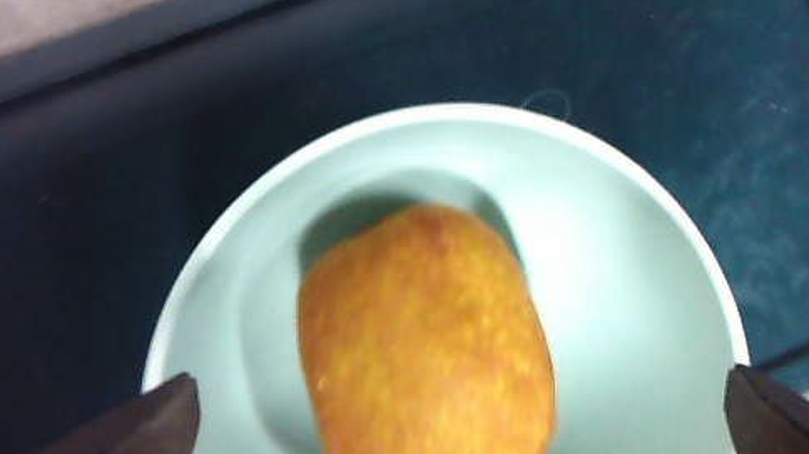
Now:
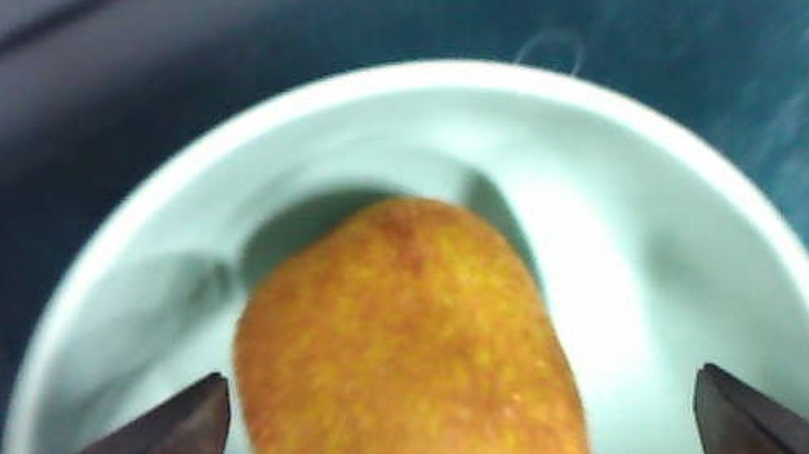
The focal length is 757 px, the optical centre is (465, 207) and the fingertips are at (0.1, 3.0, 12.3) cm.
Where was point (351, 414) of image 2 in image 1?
[387, 355]
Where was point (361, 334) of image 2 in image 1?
[397, 297]
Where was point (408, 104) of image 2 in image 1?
[437, 133]
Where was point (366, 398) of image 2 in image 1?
[398, 343]
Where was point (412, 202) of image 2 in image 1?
[438, 207]
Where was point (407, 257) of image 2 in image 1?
[435, 245]
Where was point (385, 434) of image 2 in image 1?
[411, 370]
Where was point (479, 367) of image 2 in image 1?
[482, 328]
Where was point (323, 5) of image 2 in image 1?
[376, 54]
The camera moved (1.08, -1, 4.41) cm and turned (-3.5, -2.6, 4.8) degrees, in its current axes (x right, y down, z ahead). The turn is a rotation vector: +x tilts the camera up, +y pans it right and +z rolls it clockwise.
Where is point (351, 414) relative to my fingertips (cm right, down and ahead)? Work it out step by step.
Same point in image 1: (387, 355)
Lens distortion: small
Corrected for the turn = (387, 355) rotated by (3.5, 2.6, -4.8) degrees = (433, 312)
Disparity in y = 312 - 414 = -102 px
Pixels from centre = 312 - 207 = 105 px
Depth = (focal length * move down - pixels from centre * move ahead) / disparity = (757 * (-1) - 105 * 4.41) / (-102) = (-757 - 463.05) / (-102) = -1220.05 / (-102) = 12.0 cm
Right of the camera = (x - centre x) * depth / focal length = (351 - 465) * 12.0 / 757 = -1.8 cm
Down from the camera = (y - centre y) * depth / focal length = (414 - 207) * 12.0 / 757 = 3.3 cm
Offset = (right, down, depth) - fingertips = (-1.8, 3.3, 12.0) - (0.1, 3.0, 12.3) = (-1.9, 0.3, -0.3) cm
Between the fingers? yes
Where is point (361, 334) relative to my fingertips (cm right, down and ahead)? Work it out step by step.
Same point in image 1: (397, 297)
Lens distortion: small
Corrected for the turn = (397, 297) rotated by (3.5, 2.6, -4.8) degrees = (438, 254)
Disparity in y = 254 - 334 = -80 px
Pixels from centre = 254 - 207 = 47 px
Depth = (focal length * move down - pixels from centre * move ahead) / disparity = (757 * (-1) - 47 * 4.41) / (-80) = (-757 - 207.27) / (-80) = -964.27 / (-80) = 12.1 cm
Right of the camera = (x - centre x) * depth / focal length = (361 - 465) * 12.1 / 757 = -1.7 cm
Down from the camera = (y - centre y) * depth / focal length = (334 - 207) * 12.1 / 757 = 2.0 cm
Offset = (right, down, depth) - fingertips = (-1.7, 2.0, 12.1) - (0.1, 3.0, 12.3) = (-1.8, -1.0, -0.2) cm
Between the fingers? yes
